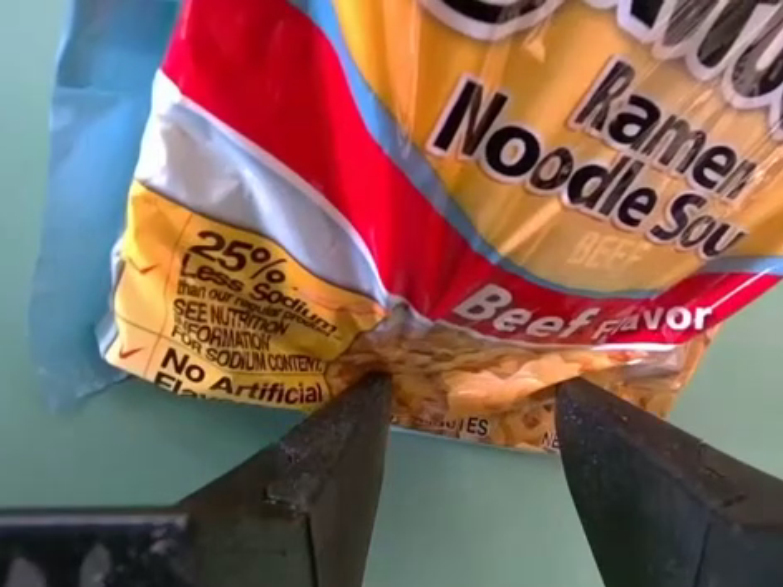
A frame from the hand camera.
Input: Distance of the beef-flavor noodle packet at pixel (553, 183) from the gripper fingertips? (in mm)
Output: 56 mm
